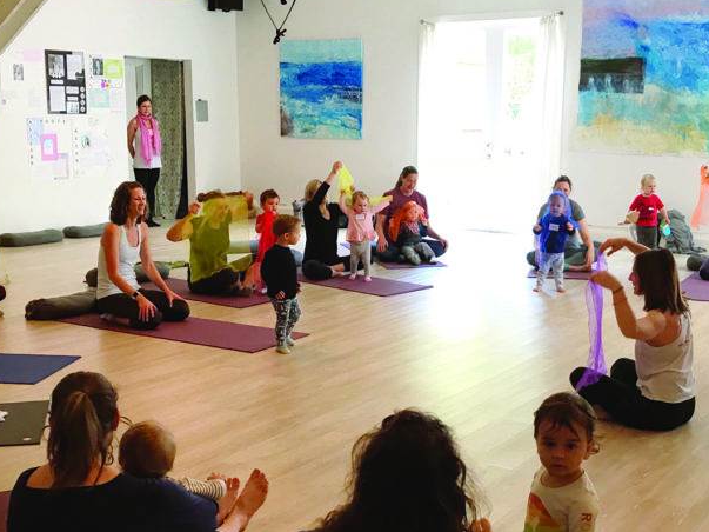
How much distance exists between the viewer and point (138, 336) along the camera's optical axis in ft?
20.7

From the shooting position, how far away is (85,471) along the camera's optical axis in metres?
2.23

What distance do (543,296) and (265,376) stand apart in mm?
3174

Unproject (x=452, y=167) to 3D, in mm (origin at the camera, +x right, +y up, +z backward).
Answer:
(1244, 1246, -12269)

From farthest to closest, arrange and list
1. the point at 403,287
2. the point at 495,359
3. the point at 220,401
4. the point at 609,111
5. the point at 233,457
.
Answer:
the point at 609,111 > the point at 403,287 > the point at 495,359 > the point at 220,401 > the point at 233,457

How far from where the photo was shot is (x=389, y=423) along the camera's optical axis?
1504 millimetres

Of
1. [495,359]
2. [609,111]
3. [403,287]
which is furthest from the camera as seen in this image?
[609,111]

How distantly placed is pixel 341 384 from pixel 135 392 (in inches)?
43.4

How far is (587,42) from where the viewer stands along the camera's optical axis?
34.9 ft

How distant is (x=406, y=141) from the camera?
40.2ft

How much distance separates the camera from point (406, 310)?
7251mm

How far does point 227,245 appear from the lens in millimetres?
7785

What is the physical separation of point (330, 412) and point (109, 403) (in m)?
2.47

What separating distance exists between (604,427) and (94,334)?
11.3ft

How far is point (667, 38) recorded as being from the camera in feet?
33.0

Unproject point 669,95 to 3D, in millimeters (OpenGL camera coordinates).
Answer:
(3313, 1782, -10133)

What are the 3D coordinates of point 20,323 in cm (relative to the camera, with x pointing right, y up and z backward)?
(-231, -40, -664)

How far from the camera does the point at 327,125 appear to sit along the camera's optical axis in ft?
42.4

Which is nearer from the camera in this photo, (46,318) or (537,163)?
(46,318)

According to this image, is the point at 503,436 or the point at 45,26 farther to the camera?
the point at 45,26

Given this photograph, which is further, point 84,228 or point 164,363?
point 84,228

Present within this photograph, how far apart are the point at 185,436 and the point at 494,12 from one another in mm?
8324

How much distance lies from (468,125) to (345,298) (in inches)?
210
